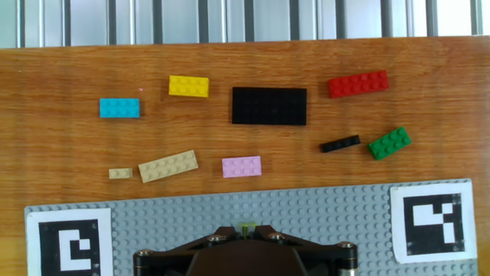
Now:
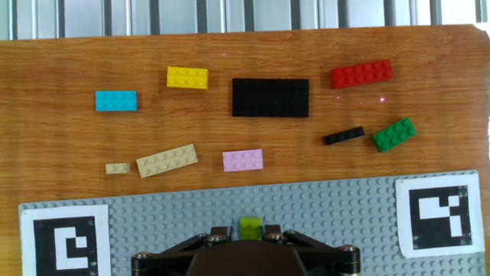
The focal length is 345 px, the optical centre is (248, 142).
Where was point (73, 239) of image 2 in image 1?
[77, 241]
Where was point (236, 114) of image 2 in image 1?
[235, 122]
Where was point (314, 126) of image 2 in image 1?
[311, 134]
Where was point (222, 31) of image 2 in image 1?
[223, 39]
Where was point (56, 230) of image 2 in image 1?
[60, 232]
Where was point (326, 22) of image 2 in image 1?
[324, 31]
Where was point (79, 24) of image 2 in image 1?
[84, 31]
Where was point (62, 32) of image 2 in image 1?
[68, 40]
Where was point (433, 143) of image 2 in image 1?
[428, 152]
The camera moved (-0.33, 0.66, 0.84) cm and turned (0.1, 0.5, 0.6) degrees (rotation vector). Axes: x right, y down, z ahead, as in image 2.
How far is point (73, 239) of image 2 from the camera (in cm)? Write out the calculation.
Same point in image 1: (77, 241)
Lens distortion: small
With the camera's turn undone = (77, 241) rotated by (-0.1, -0.5, -0.6) degrees = (74, 244)
Parallax in y = 244 - 239 = 5 px, too small to triangulate
Depth ≈ 28.5 cm
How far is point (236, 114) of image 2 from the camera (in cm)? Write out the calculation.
Same point in image 1: (235, 122)
Lens distortion: small
With the camera's turn undone = (235, 122) rotated by (-0.1, -0.5, -0.6) degrees = (232, 123)
Parallax in y = 123 - 114 = 9 px, too small to triangulate
Depth ≈ 28.9 cm
